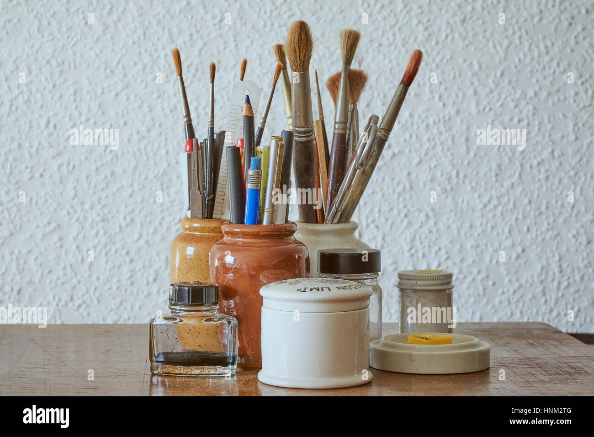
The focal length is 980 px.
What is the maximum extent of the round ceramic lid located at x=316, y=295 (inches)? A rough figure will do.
I'd guess 3 in.
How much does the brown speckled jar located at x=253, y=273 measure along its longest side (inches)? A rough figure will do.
close to 4 in
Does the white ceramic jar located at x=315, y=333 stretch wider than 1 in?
Yes
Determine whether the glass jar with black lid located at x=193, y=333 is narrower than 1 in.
No
